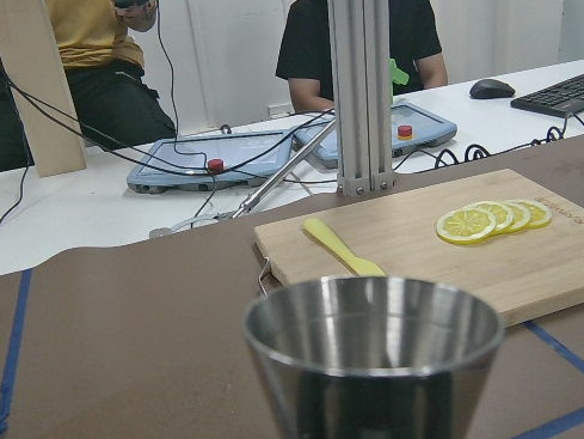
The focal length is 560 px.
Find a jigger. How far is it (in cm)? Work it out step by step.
Location: (383, 380)
Edges: (262, 379), (484, 379)
Size in the image = 484 - 262 = 222 px
Real size ≈ 6.8 cm
Depth = focal length × real size / size in the image = 560 × 6.8 / 222 = 17.2 cm
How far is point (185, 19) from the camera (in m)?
2.359
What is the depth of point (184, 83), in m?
2.448
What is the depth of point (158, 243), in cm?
62.4
